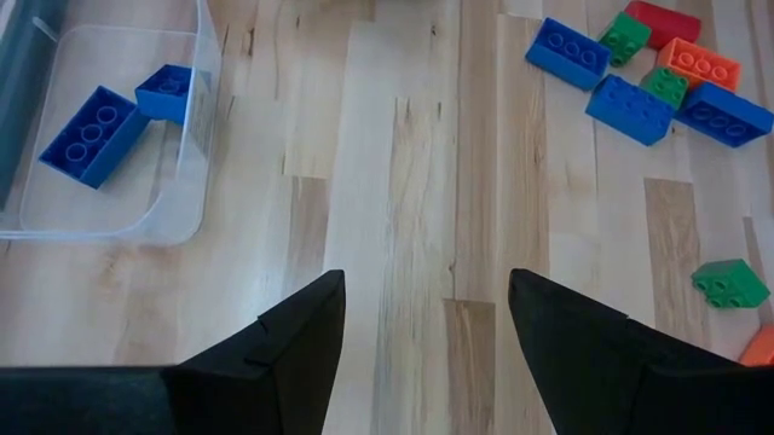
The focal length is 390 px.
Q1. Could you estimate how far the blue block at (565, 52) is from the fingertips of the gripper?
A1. 30.6 cm.

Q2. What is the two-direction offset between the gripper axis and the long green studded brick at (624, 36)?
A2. 18.9 cm right and 9.1 cm up should do it.

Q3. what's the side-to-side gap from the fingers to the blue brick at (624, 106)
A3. That's 18.4 cm right.

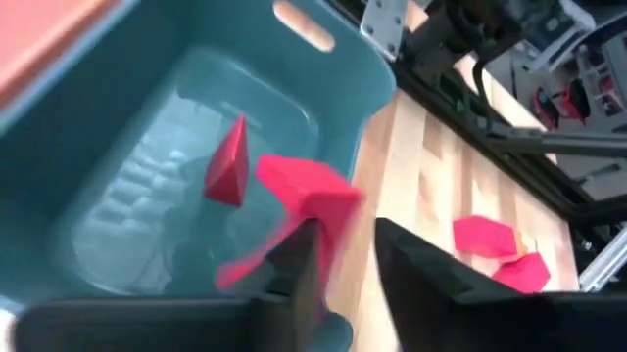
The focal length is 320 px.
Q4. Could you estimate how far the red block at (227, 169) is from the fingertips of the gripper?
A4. 10.0 cm.

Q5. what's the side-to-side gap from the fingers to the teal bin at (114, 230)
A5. That's 11.7 cm left.

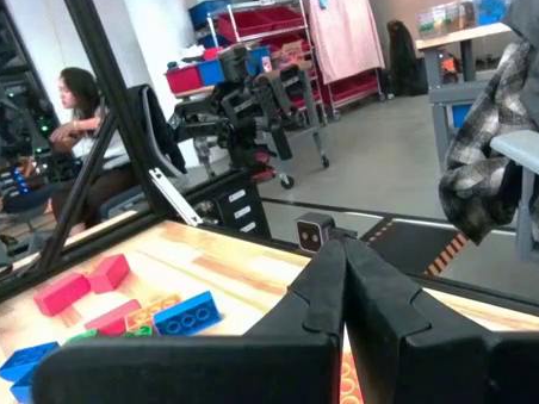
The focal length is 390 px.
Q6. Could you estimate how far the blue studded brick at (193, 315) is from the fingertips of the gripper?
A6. 34.2 cm.

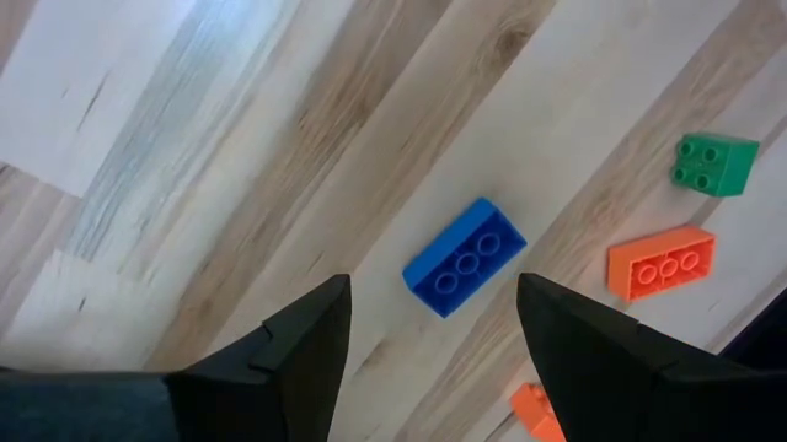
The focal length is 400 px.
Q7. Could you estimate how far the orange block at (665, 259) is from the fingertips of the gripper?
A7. 21.5 cm.

